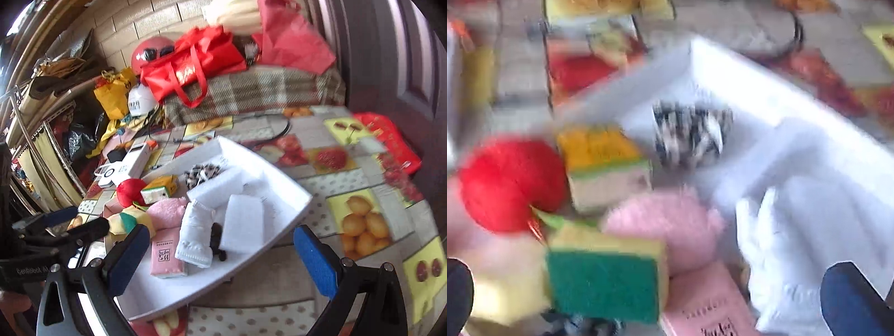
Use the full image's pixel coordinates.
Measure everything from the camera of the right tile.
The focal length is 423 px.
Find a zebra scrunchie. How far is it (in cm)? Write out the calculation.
Position in the image: (693, 125)
Edges: (655, 134), (726, 140)
Size in pixels = √((726 − 655)² + (140 − 134)²) = 71 px
True size ≈ 5.3 cm
Depth = focal length × true size ÷ size in pixels = 423 × 5.3 ÷ 71 = 31.6 cm
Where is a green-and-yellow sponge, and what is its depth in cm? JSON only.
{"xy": [607, 276], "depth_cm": 20.0}
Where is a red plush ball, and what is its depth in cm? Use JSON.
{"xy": [508, 183], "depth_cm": 21.8}
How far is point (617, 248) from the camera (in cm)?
20.2
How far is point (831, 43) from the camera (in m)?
0.49
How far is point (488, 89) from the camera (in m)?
0.38
